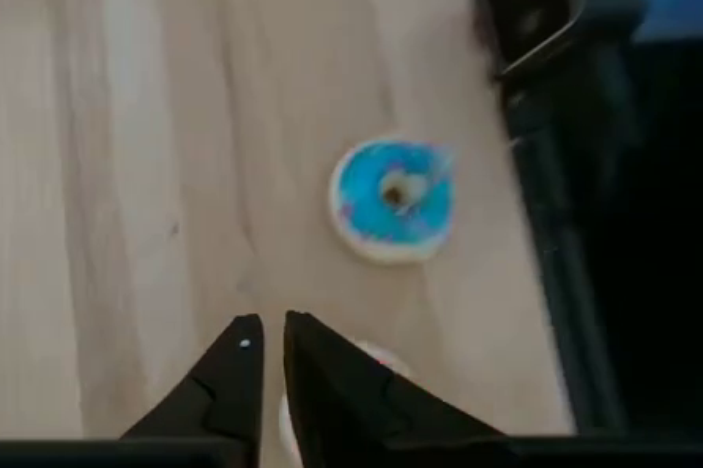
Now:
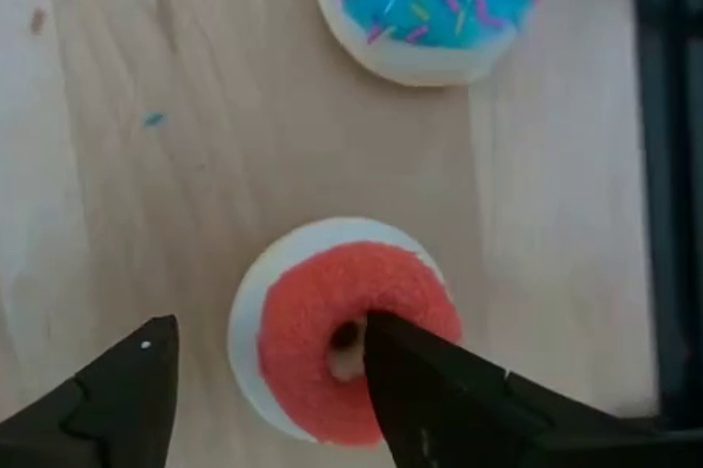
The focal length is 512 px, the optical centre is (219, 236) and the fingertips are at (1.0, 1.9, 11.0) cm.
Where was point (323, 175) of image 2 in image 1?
[341, 317]
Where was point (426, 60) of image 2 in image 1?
[396, 251]
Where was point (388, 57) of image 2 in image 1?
[374, 250]
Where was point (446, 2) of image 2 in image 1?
[403, 220]
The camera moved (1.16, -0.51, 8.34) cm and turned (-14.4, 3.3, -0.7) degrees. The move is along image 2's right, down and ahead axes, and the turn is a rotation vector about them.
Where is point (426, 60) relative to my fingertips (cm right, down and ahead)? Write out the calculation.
Same point in image 1: (396, 251)
Lens distortion: small
Without the rotation = (396, 251) rotated by (14.4, -3.3, 0.7) degrees = (368, 123)
Parallax in y = 123 - 60 = 63 px
Pixels from centre = 123 - 236 = -113 px
Depth = (focal length * move down - pixels from centre * move ahead) / parallax = (512 * (-0.51) - (-113) * 8.34) / 63 = (-261.12 - (-942.42)) / 63 = 681.3 / 63 = 10.8 cm
Right of the camera = (x - centre x) * depth / focal length = (426 - 219) * 10.8 / 512 = 4.4 cm
Down from the camera = (y - centre y) * depth / focal length = (60 - 236) * 10.8 / 512 = -3.7 cm
Offset = (right, down, depth) - fingertips = (4.4, -3.7, 10.8) - (1.0, 1.9, 11.0) = (3.4, -5.6, -0.2) cm
Between the fingers? no
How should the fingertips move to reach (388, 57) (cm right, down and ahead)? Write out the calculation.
Same point in image 1: (374, 250)
Lens distortion: small
Without the rotation = (374, 250) rotated by (14.4, -3.3, 0.7) degrees = (346, 122)
Parallax in y = 122 - 57 = 65 px
Pixels from centre = 122 - 236 = -114 px
Depth = (focal length * move down - pixels from centre * move ahead) / parallax = (512 * (-0.51) - (-114) * 8.34) / 65 = (-261.12 - (-950.76)) / 65 = 689.64 / 65 = 10.6 cm
Right of the camera = (x - centre x) * depth / focal length = (388 - 219) * 10.6 / 512 = 3.5 cm
Down from the camera = (y - centre y) * depth / focal length = (57 - 236) * 10.6 / 512 = -3.7 cm
Offset = (right, down, depth) - fingertips = (3.5, -3.7, 10.6) - (1.0, 1.9, 11.0) = (2.5, -5.6, -0.4) cm
Between the fingers? no
